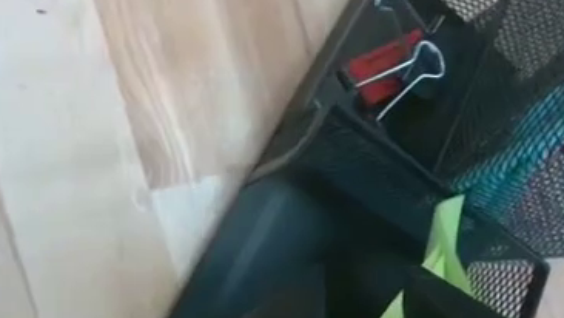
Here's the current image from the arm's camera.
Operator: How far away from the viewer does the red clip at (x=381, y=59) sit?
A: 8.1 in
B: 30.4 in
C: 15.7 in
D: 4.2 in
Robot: A
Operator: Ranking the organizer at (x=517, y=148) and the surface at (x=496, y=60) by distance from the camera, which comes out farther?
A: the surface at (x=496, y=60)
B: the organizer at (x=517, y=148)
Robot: A
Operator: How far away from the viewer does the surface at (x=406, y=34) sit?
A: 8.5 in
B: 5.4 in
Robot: A
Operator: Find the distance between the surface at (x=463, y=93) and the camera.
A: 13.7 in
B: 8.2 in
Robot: B
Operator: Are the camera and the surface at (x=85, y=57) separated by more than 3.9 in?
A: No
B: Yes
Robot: B
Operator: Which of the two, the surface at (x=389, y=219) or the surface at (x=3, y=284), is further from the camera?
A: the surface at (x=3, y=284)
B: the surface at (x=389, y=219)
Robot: B
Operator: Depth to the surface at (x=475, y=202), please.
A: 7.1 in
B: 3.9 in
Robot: A
